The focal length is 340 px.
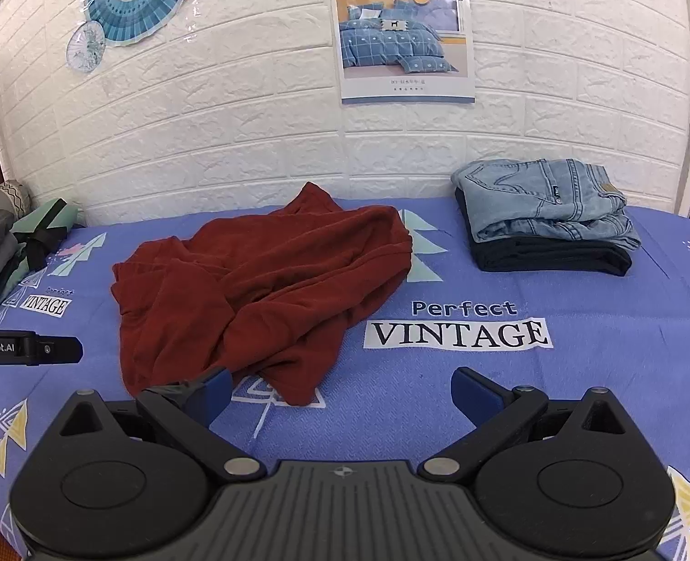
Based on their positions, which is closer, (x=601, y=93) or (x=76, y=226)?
(x=601, y=93)

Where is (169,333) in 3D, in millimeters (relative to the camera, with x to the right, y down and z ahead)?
(-142, 42, 248)

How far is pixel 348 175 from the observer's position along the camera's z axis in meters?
0.537

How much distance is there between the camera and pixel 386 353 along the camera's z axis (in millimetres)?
276

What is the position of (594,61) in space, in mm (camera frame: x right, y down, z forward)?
(391, -351, 343)

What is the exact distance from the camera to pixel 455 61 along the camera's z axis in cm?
40.4

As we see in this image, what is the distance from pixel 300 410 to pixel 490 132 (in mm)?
469

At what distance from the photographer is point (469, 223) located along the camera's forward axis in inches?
14.51

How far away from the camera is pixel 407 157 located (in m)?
0.506

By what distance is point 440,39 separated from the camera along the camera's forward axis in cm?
38.7

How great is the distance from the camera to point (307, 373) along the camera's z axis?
245 millimetres

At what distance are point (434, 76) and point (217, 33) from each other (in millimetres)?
345

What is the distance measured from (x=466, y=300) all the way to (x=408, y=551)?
0.298m

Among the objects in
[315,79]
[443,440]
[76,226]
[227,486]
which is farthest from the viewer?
[76,226]

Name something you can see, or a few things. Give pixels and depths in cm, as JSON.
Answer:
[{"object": "poster", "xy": [404, 42], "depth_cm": 39.9}, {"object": "crumpled pants", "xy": [261, 284], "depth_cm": 30.6}]

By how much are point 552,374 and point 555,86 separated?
0.439 meters

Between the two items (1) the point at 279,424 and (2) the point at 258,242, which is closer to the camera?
(1) the point at 279,424

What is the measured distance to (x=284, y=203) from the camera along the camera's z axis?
57.8 centimetres
